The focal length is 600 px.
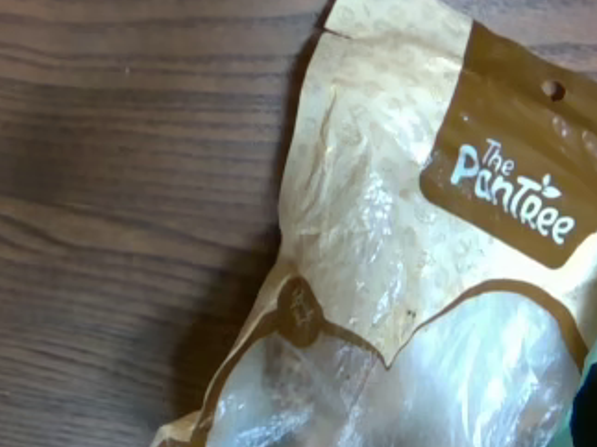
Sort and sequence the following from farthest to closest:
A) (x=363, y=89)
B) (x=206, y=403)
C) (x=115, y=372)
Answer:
(x=115, y=372), (x=206, y=403), (x=363, y=89)

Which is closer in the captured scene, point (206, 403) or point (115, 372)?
point (206, 403)

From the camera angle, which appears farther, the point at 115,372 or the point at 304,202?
the point at 115,372

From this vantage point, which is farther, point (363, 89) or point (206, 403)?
point (206, 403)

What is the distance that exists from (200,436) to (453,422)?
83 mm

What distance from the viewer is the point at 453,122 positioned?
7.18 inches

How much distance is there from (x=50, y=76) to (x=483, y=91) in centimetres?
14.0

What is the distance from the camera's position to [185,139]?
0.20 meters

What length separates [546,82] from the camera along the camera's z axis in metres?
0.20

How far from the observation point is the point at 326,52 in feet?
0.59

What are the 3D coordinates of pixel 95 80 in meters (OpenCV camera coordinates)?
(-0.069, -0.048, 0.196)

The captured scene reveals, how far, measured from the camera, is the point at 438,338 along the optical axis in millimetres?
196

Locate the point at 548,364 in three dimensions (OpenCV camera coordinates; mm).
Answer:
(85, 48, 215)

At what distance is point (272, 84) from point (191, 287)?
78mm

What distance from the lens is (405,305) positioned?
7.29 inches

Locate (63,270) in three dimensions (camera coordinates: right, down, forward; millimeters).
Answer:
(-84, 17, 211)

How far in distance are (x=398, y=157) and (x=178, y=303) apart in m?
0.10

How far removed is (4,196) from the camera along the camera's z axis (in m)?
0.20

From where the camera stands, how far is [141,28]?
0.19m

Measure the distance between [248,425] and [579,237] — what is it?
12.3cm

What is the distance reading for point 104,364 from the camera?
0.725 feet

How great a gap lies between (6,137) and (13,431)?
112 mm

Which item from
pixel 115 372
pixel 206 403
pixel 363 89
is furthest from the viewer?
pixel 115 372
